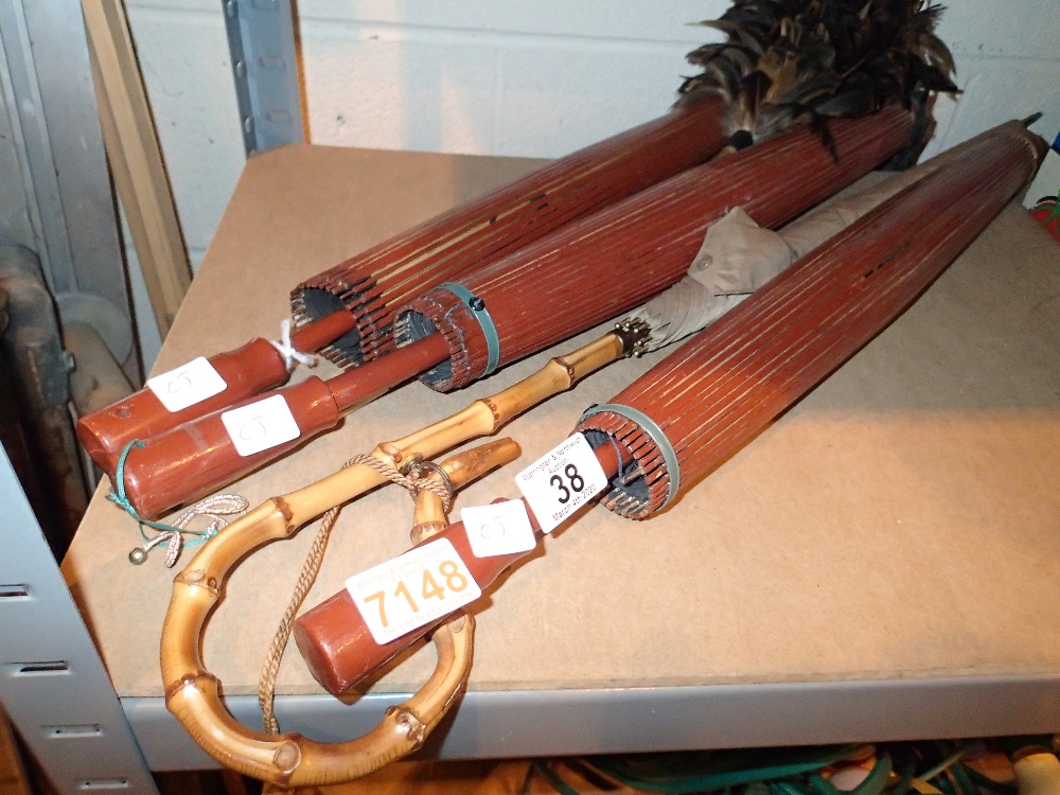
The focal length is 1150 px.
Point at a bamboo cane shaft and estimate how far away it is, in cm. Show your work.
Position in the image: (459, 426)
Edges: (290, 509), (621, 343)
Size in the image = √((621 - 290)² + (509 - 343)²) = 370 px
Actual size ≈ 21.3 cm
Depth = focal length · actual size / size in the image = 1150 · 21.3 / 370 = 66.2 cm
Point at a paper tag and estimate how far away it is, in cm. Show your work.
Position in the image: (412, 589)
Edges: (358, 610), (466, 569)
Size in the image = √((466 - 358)² + (610 - 569)²) = 116 px
Actual size ≈ 5.5 cm
Depth = focal length · actual size / size in the image = 1150 · 5.5 / 116 = 54.5 cm
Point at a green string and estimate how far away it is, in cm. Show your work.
Position in the image: (137, 516)
Edges: (115, 470), (189, 546)
Size in the image = √((189 - 115)² + (546 - 470)²) = 106 px
Actual size ≈ 5.6 cm
Depth = focal length · actual size / size in the image = 1150 · 5.6 / 106 = 60.8 cm
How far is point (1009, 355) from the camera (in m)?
0.81
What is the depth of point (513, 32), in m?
0.96
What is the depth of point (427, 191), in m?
0.94
